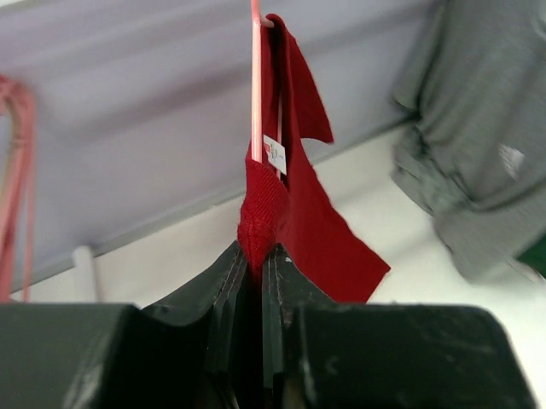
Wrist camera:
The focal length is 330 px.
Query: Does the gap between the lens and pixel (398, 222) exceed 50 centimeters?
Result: Yes.
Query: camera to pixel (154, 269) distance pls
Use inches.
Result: 25.1 inches.
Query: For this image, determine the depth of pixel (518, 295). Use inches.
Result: 22.6 inches.
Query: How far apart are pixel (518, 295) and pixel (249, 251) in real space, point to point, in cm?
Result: 64.7 centimeters.
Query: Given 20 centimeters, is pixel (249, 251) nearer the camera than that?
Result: Yes.
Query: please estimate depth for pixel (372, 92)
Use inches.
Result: 27.8 inches.
